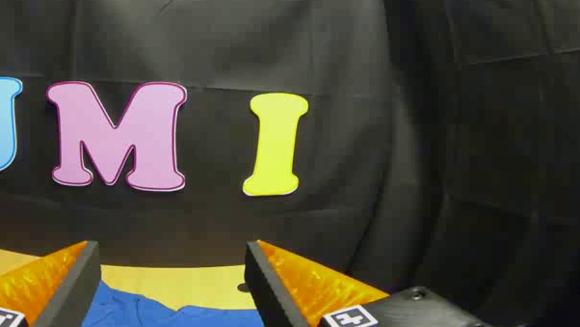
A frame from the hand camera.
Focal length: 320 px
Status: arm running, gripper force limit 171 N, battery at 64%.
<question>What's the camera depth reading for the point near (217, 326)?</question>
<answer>about 606 millimeters</answer>
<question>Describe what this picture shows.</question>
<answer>Colourful cutout letters are fixed to a black cloth backdrop, with a blue cloth on a yellow surface below and two orange and dark grey gripper fingers in front.</answer>
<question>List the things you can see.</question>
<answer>Cutout letters, black cloth, blue cloth, yellow surface, gripper fingers</answer>
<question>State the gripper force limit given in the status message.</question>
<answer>171 N</answer>
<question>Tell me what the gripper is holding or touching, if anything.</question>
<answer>The gripper doesn't appear to be holding anything.</answer>
